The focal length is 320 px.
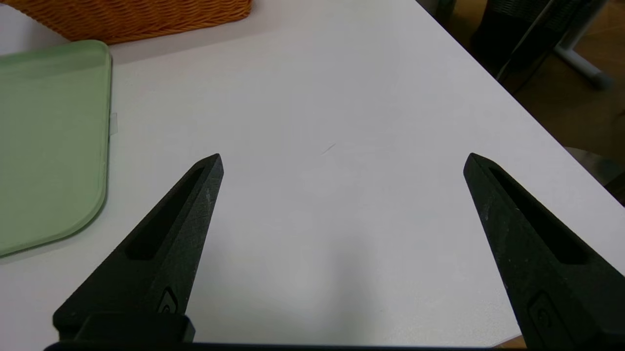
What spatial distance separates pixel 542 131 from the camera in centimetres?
29.7

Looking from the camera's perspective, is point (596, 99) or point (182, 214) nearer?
point (182, 214)

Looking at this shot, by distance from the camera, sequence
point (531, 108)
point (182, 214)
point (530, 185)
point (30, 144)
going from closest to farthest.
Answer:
1. point (182, 214)
2. point (530, 185)
3. point (30, 144)
4. point (531, 108)

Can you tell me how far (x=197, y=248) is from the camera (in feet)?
0.31

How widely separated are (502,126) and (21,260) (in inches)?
16.64

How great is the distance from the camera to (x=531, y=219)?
0.09m

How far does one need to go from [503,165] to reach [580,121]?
1386mm

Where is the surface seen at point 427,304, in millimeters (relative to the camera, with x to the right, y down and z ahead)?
(76, 87, 214)

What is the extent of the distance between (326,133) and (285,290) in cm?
14.8

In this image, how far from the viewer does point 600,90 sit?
54.30 inches

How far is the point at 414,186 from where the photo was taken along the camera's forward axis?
0.27 meters

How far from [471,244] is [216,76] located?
30.4 centimetres

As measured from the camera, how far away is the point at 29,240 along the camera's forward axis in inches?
9.65

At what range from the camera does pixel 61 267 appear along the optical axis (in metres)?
0.23

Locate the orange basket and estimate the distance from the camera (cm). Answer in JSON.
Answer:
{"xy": [136, 17], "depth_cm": 36.9}

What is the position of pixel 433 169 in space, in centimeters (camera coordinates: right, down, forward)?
(10.3, -0.7, 27.6)

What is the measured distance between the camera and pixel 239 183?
274mm

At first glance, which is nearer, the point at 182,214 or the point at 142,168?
the point at 182,214
